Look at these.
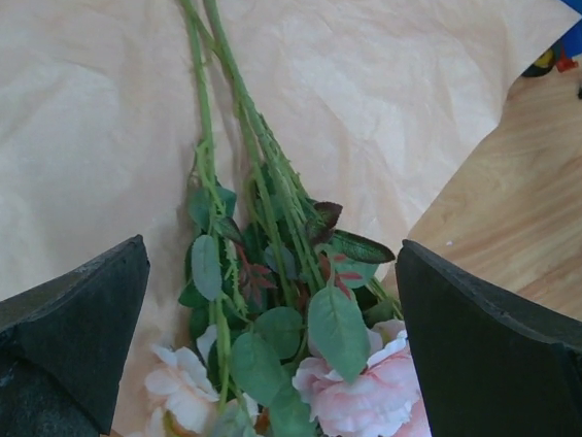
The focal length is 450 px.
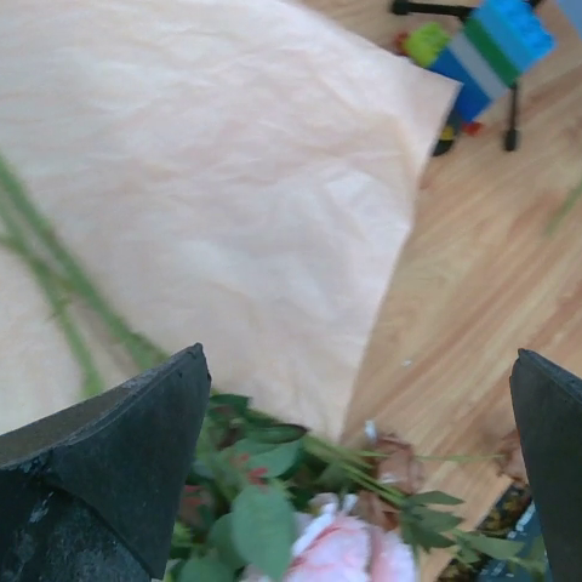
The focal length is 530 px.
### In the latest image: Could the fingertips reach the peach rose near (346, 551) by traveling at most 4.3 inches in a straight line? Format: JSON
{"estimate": false}

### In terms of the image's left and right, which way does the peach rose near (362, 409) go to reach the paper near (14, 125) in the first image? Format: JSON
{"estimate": "left"}

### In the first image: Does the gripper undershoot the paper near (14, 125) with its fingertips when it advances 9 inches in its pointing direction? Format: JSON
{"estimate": false}

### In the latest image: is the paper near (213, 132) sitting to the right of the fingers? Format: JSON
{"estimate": false}

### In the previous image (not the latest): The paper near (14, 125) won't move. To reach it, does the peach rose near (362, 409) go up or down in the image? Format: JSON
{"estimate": "up"}

